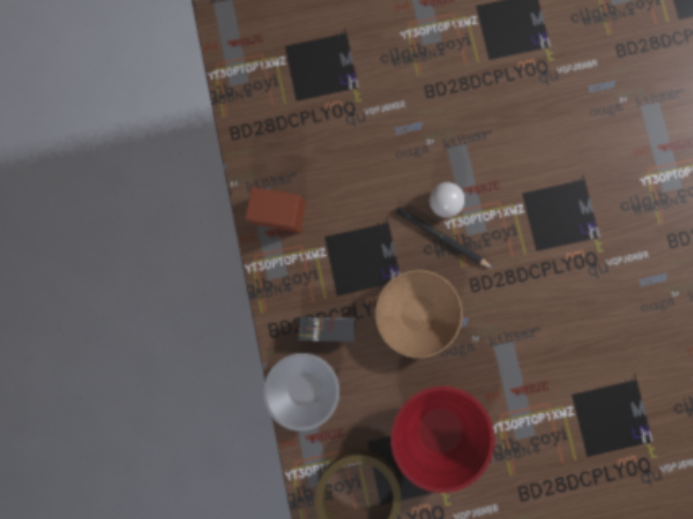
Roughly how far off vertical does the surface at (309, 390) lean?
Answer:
~90 degrees
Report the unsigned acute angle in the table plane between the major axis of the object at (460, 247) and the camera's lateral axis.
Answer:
~32 degrees
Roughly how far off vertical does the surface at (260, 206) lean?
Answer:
~90 degrees
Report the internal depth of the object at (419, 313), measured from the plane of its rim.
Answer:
~1.2 in
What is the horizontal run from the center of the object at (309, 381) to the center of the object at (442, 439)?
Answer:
~6.3 in
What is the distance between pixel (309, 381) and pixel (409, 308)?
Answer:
~5.5 in
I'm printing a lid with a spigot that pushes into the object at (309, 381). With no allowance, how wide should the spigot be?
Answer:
~3.0 in
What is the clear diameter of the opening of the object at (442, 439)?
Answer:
~3.9 in
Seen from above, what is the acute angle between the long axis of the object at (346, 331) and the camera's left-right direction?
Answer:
~2 degrees
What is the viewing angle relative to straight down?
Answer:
~6 degrees
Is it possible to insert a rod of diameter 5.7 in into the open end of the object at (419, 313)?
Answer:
no
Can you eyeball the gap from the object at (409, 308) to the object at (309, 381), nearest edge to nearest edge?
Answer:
~2.5 in
